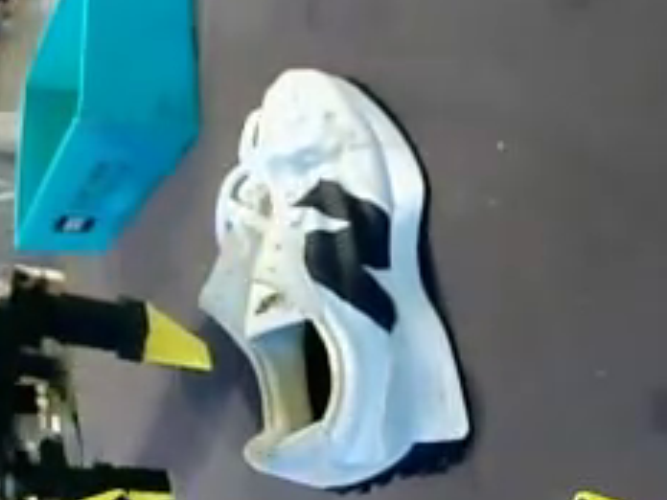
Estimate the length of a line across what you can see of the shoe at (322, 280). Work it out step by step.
Real span ~ 13.8 cm
Edge pixels: (202, 303), (422, 261)
Apparent span = sqrt((422 - 202)**2 + (303 - 261)**2) = 224 px
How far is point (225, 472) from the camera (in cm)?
57.0
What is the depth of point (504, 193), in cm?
33.5
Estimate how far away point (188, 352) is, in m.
0.295
